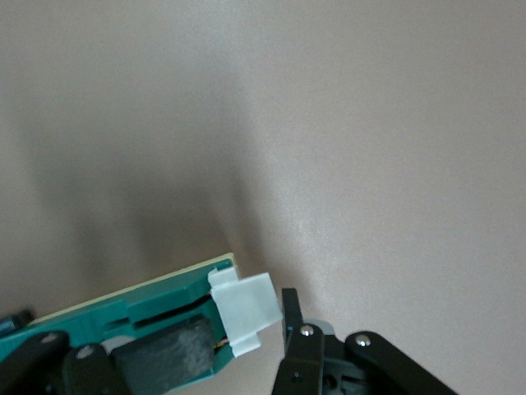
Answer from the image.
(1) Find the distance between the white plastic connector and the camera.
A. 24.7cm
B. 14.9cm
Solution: B
